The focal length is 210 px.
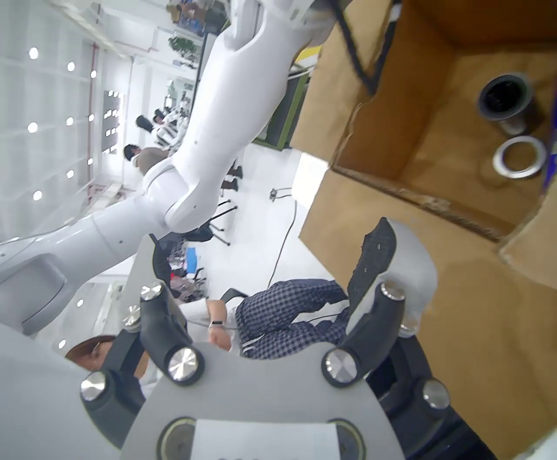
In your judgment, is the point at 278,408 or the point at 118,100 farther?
the point at 118,100

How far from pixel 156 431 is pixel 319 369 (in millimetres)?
43

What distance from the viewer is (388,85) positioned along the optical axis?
0.27 metres

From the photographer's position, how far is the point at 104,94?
190.44 inches

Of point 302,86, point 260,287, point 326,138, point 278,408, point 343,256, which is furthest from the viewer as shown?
point 260,287

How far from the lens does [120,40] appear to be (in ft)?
14.82

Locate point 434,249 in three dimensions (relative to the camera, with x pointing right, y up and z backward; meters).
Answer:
(0.139, -0.023, -0.167)

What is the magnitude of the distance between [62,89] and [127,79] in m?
1.44

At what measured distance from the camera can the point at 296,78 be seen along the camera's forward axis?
163.7 centimetres

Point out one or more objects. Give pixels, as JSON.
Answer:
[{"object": "black cylinder", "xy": [504, 98]}]

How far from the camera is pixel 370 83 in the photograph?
9.62 inches

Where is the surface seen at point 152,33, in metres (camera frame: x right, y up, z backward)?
(-2.727, 4.449, -4.523)

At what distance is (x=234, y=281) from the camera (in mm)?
2709

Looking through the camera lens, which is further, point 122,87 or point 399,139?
point 122,87

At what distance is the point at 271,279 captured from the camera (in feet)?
6.18

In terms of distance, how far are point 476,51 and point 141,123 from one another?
12.070ft

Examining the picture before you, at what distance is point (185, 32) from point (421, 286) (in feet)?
21.01

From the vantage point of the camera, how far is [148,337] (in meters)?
0.07
